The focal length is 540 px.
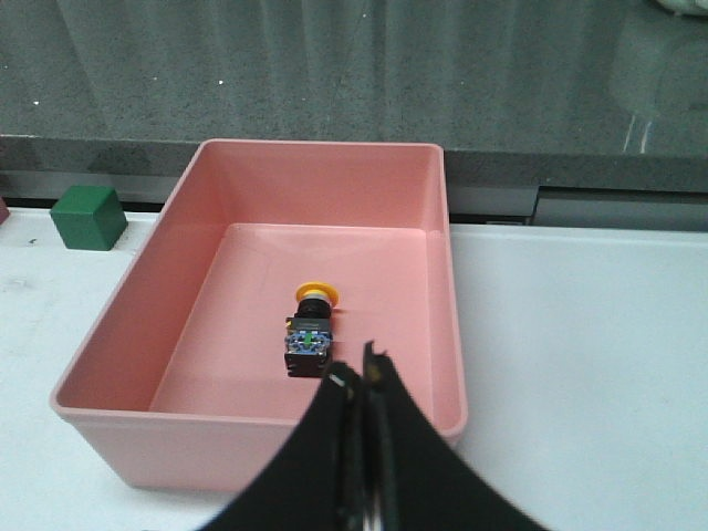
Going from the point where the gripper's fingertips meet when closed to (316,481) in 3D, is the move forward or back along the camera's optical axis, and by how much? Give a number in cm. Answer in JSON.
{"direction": "back", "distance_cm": 4.5}

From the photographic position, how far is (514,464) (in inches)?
15.26

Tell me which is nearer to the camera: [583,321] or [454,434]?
[454,434]

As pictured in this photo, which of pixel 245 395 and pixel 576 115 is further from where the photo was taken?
pixel 576 115

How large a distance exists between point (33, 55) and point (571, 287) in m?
0.736

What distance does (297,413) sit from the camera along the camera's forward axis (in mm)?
420

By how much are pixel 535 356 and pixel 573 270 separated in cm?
12.3

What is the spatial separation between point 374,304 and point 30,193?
426 millimetres

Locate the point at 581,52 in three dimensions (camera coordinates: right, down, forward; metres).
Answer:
(0.303, -0.263, 0.721)

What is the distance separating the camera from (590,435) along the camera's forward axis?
403mm

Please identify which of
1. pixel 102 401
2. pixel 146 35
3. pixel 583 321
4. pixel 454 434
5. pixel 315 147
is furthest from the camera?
pixel 146 35

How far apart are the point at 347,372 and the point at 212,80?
638 mm

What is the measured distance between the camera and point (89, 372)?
0.349 meters

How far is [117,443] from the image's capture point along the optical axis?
333 mm

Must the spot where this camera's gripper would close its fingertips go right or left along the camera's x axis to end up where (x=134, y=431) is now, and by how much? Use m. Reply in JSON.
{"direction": "left", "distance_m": 0.129}

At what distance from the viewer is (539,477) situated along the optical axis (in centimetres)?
37.9

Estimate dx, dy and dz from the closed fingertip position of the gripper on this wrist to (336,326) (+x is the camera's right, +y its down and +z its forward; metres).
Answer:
(-0.015, 0.034, 0.370)

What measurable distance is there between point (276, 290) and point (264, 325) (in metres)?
0.045

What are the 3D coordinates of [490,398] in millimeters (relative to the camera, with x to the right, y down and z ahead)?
(110, 114, 429)

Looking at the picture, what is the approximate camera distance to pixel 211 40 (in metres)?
0.775

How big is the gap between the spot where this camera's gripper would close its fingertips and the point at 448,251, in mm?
300

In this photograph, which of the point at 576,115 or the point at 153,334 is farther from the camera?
the point at 576,115

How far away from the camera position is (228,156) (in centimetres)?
55.0

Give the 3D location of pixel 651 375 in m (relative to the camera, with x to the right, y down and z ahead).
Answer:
(0.242, 0.099, 0.443)

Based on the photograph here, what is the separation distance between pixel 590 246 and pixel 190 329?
15.94 inches

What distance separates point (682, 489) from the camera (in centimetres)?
37.0

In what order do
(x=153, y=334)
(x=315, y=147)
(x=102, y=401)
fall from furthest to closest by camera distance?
(x=315, y=147), (x=153, y=334), (x=102, y=401)
